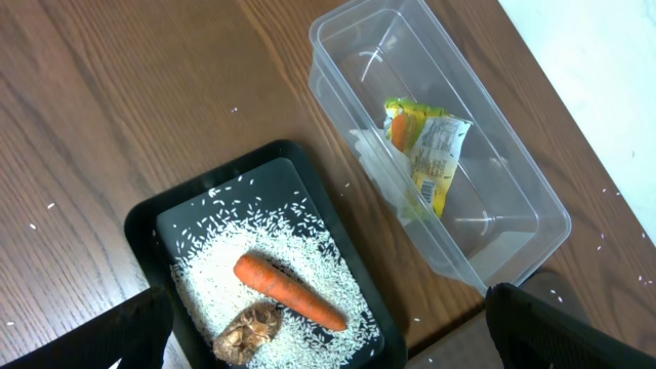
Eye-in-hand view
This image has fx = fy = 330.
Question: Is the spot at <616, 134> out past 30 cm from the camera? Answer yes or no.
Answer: Yes

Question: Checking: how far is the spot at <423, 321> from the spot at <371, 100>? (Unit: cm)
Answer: About 27.7 cm

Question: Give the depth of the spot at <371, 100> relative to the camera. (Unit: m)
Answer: About 0.426 m

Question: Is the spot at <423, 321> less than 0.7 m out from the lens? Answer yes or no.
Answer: Yes

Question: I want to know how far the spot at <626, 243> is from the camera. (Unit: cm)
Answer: About 47.7 cm

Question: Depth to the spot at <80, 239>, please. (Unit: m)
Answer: About 0.330 m

